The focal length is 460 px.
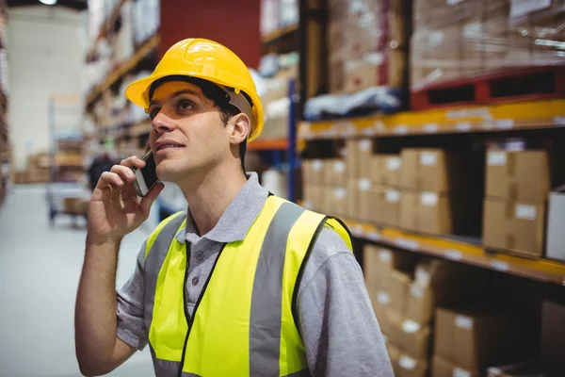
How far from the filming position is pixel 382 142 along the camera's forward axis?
3.52m

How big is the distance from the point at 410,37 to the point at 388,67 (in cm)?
27

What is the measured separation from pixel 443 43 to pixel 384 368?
2135 mm

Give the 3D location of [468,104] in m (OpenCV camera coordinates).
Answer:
(1.01, -0.46, 2.48)

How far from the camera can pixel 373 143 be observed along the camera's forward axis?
332cm

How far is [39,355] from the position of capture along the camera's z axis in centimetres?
267

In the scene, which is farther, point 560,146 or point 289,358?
point 560,146

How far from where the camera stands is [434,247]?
2.77 m

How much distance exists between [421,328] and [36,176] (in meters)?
16.9

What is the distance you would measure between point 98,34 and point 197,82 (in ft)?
41.7

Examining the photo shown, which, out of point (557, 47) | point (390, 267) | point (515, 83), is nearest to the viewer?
point (557, 47)

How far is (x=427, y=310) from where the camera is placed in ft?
9.49

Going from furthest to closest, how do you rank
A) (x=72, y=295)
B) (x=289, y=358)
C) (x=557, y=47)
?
(x=72, y=295) > (x=557, y=47) > (x=289, y=358)

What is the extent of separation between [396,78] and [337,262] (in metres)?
2.22

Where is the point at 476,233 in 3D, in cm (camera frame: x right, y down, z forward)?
(122, 28, 287)

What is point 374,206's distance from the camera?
326 centimetres

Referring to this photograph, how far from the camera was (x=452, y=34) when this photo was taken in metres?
2.62

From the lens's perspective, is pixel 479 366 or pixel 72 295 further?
pixel 72 295

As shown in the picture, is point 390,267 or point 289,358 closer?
point 289,358

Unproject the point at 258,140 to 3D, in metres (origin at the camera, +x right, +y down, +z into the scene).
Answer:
(-0.25, -0.50, 4.79)

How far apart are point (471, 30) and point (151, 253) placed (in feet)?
6.78

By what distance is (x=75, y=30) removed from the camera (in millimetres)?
15555

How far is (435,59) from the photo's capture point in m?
2.74
